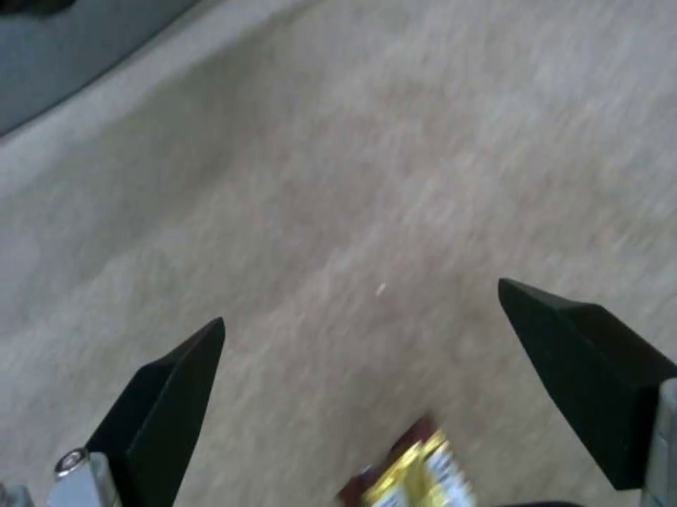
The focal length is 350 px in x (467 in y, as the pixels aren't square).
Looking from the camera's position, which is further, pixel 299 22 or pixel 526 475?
pixel 299 22

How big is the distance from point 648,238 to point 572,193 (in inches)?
2.02

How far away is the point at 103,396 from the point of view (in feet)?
0.907

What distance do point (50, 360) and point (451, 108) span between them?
0.409m

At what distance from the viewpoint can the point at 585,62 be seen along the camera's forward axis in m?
0.324

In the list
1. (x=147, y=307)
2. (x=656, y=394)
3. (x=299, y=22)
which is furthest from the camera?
(x=299, y=22)

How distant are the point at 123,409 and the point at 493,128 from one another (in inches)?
12.62

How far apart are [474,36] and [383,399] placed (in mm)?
315

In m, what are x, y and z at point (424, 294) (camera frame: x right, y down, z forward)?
(0.063, 0.025, 0.256)

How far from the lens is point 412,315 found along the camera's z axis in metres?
0.251

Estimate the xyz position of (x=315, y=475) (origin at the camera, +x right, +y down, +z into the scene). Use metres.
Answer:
(-0.015, 0.106, 0.217)

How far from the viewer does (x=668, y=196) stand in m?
0.247

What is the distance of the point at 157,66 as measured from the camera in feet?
1.703

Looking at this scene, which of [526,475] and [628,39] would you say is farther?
[628,39]

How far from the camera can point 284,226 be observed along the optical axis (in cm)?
31.6

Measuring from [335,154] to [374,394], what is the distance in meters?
0.185

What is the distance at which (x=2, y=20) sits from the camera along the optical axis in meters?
0.448

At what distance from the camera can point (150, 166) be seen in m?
0.406

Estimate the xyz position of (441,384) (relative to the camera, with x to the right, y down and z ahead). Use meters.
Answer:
(0.067, 0.066, 0.225)

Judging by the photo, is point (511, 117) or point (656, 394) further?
point (511, 117)

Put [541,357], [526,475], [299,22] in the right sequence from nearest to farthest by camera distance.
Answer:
[541,357] → [526,475] → [299,22]

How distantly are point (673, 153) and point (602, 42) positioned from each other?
11.6cm

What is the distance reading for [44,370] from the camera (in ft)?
0.989
